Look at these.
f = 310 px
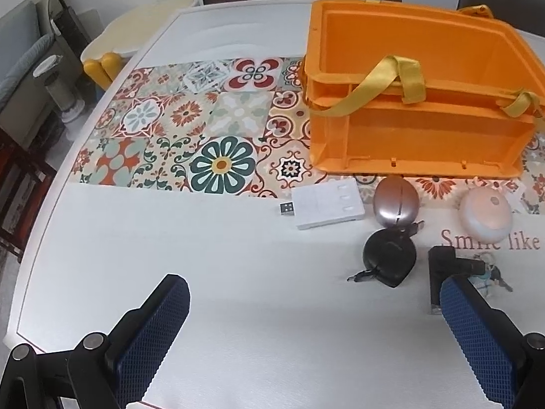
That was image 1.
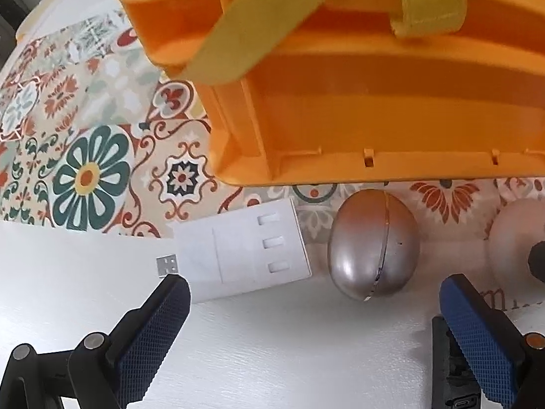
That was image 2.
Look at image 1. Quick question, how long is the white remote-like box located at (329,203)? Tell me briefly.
The overall length of the white remote-like box located at (329,203) works out to 7.7 cm.

